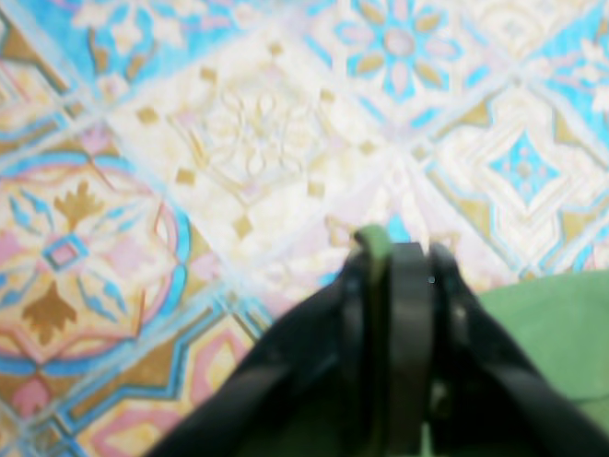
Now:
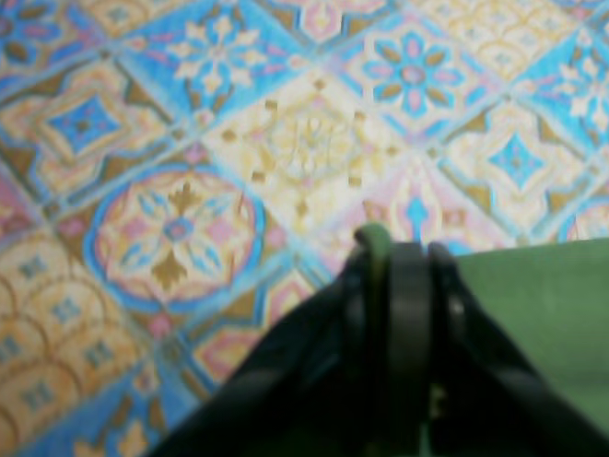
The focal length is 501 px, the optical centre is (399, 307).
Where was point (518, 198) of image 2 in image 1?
[524, 219]
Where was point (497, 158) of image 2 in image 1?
[500, 163]
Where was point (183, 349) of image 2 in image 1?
[64, 431]
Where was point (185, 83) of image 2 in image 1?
[88, 35]
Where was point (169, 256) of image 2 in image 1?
[49, 291]
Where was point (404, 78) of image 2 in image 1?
[388, 47]
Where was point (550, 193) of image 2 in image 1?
[563, 214]
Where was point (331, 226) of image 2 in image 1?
[281, 252]
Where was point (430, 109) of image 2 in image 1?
[419, 91]
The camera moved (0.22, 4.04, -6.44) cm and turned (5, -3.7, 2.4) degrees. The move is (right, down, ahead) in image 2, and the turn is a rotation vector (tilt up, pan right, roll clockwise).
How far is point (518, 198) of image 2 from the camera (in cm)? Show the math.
Match in image 1: (524, 219)
Lens distortion: small
With the camera's turn undone = (524, 219) rotated by (-5, 3.7, -2.4) degrees = (554, 256)
Parallax in y = 256 - 198 = 58 px
Pixels from centre = 256 - 307 = -51 px
Depth = (focal length * move down - pixels from centre * move ahead) / parallax = (501 * 4.04 - (-51) * (-6.44)) / 58 = (2024.04 - 328.44) / 58 = 1695.6 / 58 = 29.2 cm
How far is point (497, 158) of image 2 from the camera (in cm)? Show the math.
Match in image 1: (500, 163)
Lens distortion: small
With the camera's turn undone = (500, 163) rotated by (-5, 3.7, -2.4) degrees = (526, 203)
Parallax in y = 203 - 158 = 45 px
Pixels from centre = 203 - 307 = -104 px
Depth = (focal length * move down - pixels from centre * move ahead) / parallax = (501 * 4.04 - (-104) * (-6.44)) / 45 = (2024.04 - 669.76) / 45 = 1354.28 / 45 = 30.1 cm
